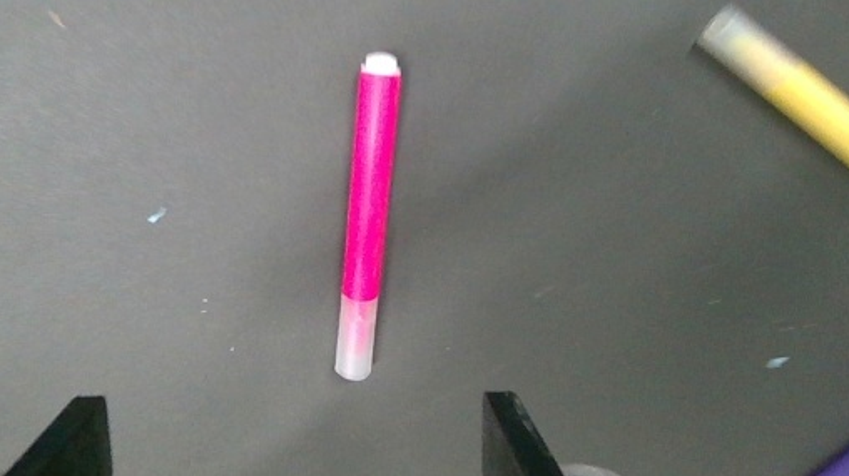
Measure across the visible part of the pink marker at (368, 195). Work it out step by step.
Actual size ≈ 13.9 cm
Edges: (352, 380), (382, 52)
Apparent size = √((382 - 352)² + (380 - 52)²) = 329 px
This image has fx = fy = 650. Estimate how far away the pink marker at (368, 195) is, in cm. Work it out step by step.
Distance = focal length × actual size / apparent size = 650 × 13.9 / 329 = 27.5 cm
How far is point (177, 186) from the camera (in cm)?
26.4
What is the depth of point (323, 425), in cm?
29.1
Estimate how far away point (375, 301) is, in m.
0.275
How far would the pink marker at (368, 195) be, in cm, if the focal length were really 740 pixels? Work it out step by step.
Distance = focal length × actual size / apparent size = 740 × 13.9 / 329 = 31.3 cm
